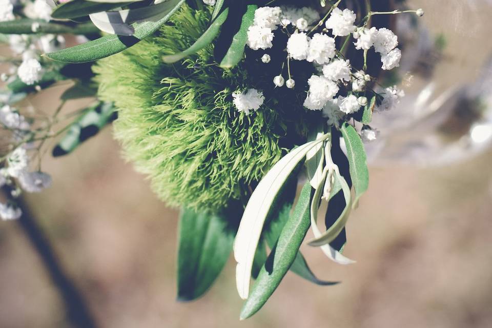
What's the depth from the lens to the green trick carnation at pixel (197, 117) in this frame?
approx. 0.194m

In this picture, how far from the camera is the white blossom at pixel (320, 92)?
approx. 0.181m

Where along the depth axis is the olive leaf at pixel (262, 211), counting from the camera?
approx. 0.190m

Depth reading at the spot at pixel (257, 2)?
approx. 0.189m

